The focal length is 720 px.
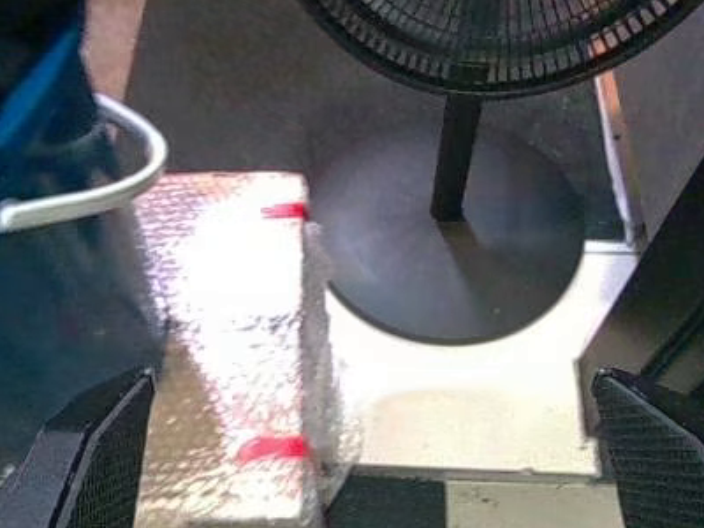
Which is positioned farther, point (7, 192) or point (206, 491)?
point (206, 491)

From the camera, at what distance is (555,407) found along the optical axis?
0.774 metres

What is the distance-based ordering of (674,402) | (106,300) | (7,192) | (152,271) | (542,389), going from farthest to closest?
(542,389), (152,271), (106,300), (7,192), (674,402)

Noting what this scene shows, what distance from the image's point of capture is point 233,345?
54.7 centimetres

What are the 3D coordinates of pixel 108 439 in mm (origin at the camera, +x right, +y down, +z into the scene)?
(-31, 22, 87)

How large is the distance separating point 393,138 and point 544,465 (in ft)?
1.525

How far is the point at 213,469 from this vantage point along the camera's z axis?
49.1cm

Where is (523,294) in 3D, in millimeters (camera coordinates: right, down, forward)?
(196, 36, 831)

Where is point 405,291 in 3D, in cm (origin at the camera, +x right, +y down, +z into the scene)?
(6.2, 3.2, 84.3)

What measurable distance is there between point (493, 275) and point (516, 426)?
7.21 inches

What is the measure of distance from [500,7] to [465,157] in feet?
0.951

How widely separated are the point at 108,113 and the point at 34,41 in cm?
10.8

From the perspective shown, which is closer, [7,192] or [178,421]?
[7,192]

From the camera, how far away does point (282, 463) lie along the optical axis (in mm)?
502

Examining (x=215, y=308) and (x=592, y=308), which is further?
(x=592, y=308)

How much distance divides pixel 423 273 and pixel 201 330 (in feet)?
1.205

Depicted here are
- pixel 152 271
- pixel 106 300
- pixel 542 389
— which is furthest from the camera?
pixel 542 389

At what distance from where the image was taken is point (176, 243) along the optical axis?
595mm

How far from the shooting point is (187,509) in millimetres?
474

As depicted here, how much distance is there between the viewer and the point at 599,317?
0.812 meters

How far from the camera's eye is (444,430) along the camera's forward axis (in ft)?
2.477

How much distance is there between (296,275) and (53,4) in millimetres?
305

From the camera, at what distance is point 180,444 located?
501 millimetres
